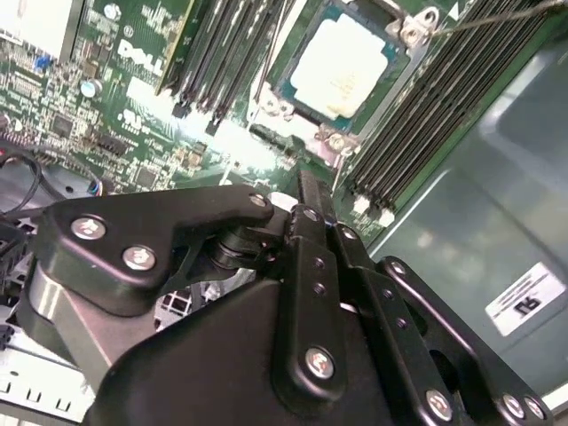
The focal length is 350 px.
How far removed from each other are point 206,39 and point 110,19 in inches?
2.11

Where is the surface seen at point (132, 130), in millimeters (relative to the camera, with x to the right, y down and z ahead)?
(-96, -51, 223)

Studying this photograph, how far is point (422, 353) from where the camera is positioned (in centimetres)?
7.8

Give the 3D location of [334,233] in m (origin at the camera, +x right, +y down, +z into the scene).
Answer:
(0.019, 0.008, 0.128)

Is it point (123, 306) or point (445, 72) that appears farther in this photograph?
point (445, 72)

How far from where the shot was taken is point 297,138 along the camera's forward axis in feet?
0.733

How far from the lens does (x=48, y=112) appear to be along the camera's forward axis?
21.7cm

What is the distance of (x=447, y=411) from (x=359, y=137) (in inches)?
6.92

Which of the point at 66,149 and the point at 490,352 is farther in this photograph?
the point at 66,149

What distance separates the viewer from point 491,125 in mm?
209

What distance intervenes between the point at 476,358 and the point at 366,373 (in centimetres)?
3.7

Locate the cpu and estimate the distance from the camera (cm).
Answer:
(342, 67), 19.4 cm

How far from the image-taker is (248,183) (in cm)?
24.0

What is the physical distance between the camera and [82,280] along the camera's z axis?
6.5 centimetres

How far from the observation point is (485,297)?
158 mm

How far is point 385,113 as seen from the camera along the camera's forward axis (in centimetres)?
21.3

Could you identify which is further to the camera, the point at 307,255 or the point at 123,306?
the point at 307,255

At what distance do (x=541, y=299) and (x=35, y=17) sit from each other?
0.274 m
